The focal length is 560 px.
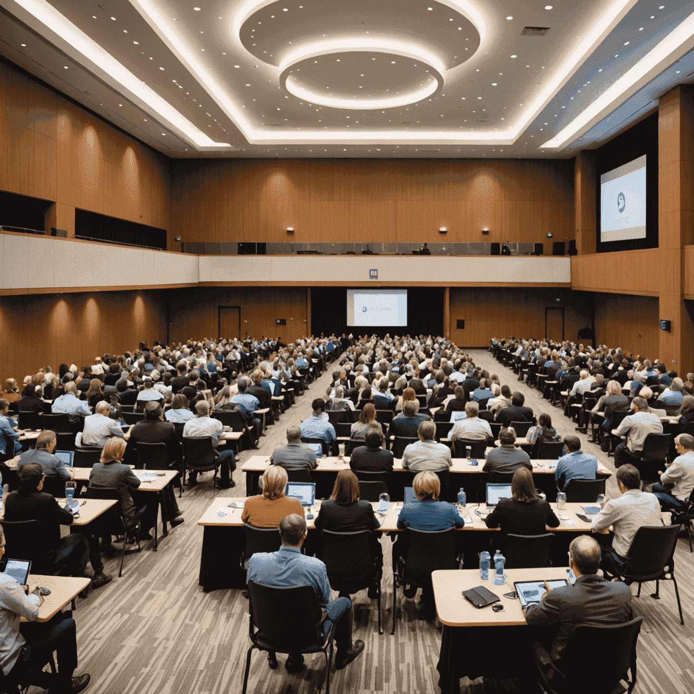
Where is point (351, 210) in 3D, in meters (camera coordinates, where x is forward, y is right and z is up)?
(24.72, 0.23, 6.13)

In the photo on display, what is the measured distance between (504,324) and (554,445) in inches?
742

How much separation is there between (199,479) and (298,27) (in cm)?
1006

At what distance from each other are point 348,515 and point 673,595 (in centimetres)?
330

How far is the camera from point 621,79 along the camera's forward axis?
50.4ft

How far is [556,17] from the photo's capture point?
12009mm

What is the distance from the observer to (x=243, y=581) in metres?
5.52

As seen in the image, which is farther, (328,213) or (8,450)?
(328,213)

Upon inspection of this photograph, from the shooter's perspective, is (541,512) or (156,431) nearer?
(541,512)

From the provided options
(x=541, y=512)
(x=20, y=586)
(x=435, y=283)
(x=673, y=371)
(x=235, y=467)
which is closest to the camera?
(x=20, y=586)

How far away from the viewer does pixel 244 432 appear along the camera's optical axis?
31.5 ft

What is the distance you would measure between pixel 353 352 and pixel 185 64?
9065 mm

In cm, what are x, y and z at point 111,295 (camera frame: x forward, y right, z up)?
(1987, -832, 183)

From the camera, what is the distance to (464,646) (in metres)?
3.84

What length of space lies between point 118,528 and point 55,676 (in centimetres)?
201

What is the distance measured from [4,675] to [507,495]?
3.90 m

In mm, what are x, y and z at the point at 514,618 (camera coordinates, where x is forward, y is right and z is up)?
(3418, 1025, -1655)

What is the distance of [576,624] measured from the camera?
3188 mm

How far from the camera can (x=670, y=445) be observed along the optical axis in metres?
8.04

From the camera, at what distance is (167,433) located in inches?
288

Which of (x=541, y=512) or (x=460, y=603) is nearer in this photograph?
(x=460, y=603)

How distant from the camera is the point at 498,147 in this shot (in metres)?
21.9

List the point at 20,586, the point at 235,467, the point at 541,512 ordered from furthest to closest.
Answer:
1. the point at 235,467
2. the point at 541,512
3. the point at 20,586
